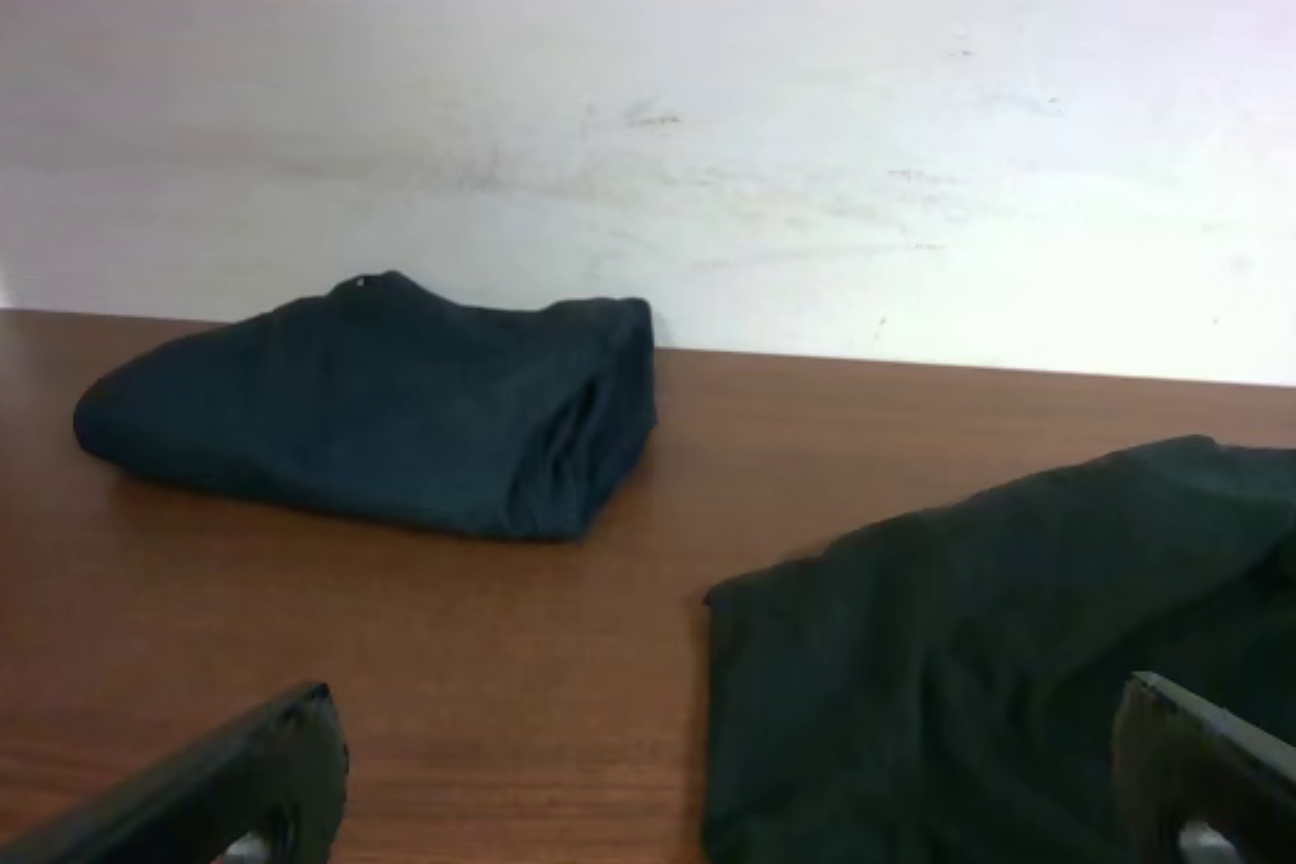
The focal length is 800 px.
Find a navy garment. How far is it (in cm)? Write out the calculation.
Location: (386, 403)
Edges: (118, 369), (650, 428)
Span in the image = √((650 - 118)² + (428 - 369)²) = 535 px
Actual span ≈ 28.3 cm
Distance = focal length · actual span / span in the image = 800 · 28.3 / 535 = 42.3 cm
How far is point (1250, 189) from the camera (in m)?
0.574
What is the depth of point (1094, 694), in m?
0.335
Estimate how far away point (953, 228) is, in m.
0.587
